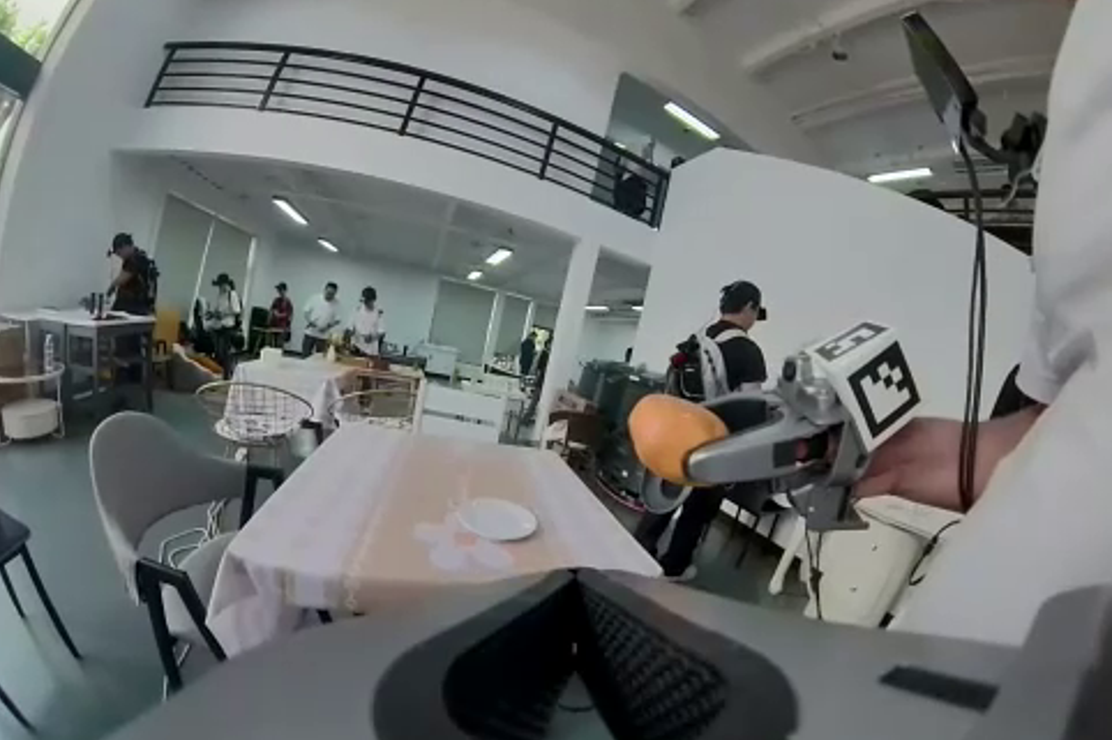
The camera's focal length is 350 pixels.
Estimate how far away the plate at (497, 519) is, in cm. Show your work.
Physical size ~ 14.9 cm
Edge pixels: (460, 519), (536, 519)
Apparent size = 536 - 460 = 76 px
Distance from the camera = focal length * physical size / apparent size = 350 * 14.9 / 76 = 68.6 cm
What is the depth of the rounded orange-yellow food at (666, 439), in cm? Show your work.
Physical size ~ 5.8 cm
Edge pixels: (648, 466), (692, 404)
Apparent size = sqrt((692 - 648)**2 + (466 - 404)**2) = 76 px
Distance from the camera = focal length * physical size / apparent size = 350 * 5.8 / 76 = 26.7 cm
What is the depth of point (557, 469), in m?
1.053
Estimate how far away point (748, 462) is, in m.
0.225
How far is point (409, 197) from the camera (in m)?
3.451
